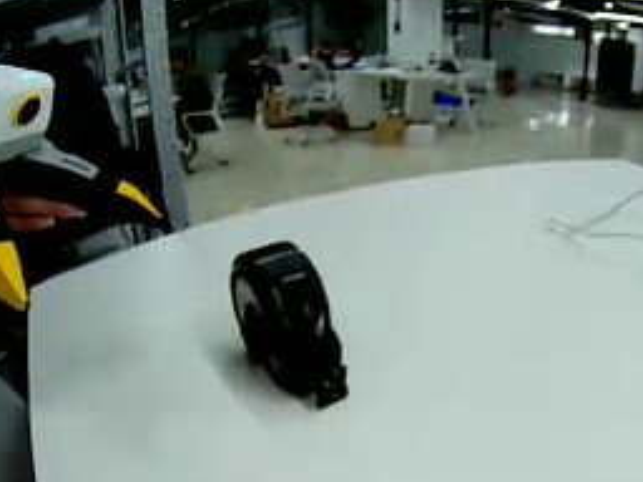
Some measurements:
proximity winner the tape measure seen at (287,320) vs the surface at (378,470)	the surface at (378,470)
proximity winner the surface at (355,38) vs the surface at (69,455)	the surface at (69,455)
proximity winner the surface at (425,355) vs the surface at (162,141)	the surface at (425,355)
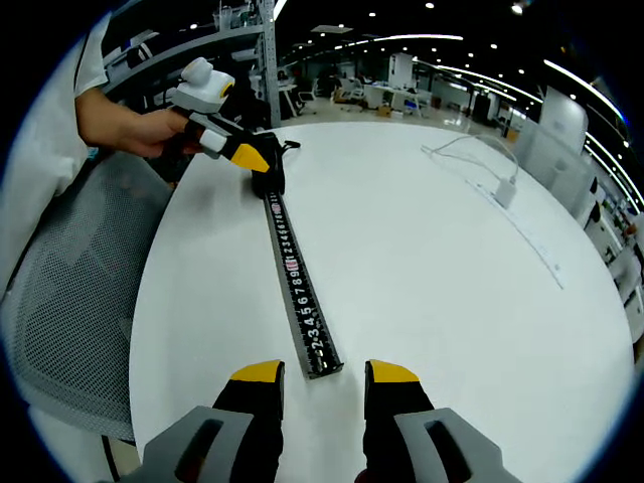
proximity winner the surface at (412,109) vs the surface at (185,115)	the surface at (185,115)
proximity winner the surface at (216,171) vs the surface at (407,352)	the surface at (407,352)
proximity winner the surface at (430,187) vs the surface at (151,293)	the surface at (151,293)
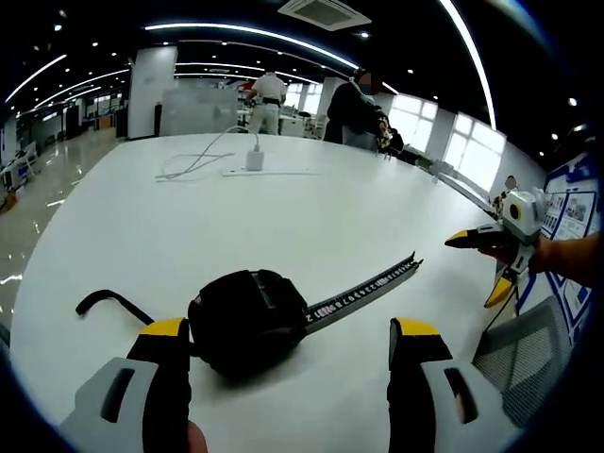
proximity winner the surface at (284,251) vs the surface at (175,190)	the surface at (284,251)
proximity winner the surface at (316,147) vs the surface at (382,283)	the surface at (382,283)
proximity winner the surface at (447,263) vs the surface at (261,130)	the surface at (447,263)
